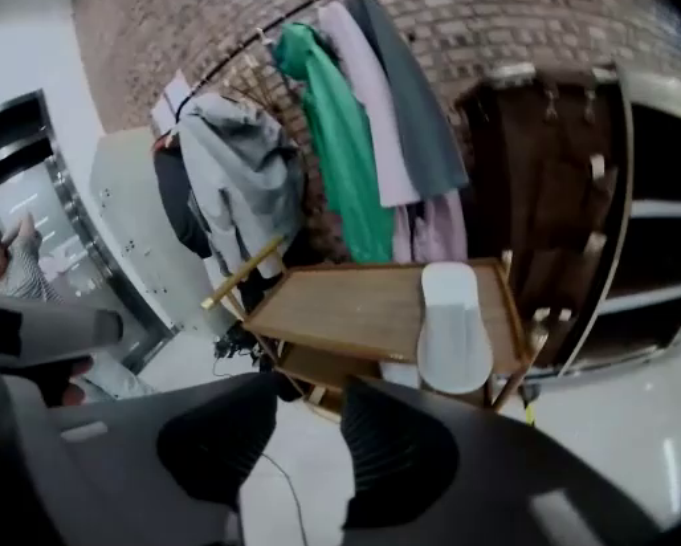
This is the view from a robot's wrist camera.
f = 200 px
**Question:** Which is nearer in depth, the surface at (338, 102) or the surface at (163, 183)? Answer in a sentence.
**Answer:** Of the surface at (163, 183) and the surface at (338, 102), the one nearer the lens is the surface at (338, 102).

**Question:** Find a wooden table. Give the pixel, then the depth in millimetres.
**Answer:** (346, 308), 476 millimetres

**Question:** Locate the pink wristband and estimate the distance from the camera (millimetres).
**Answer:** I don't see any pink wristband in this image.

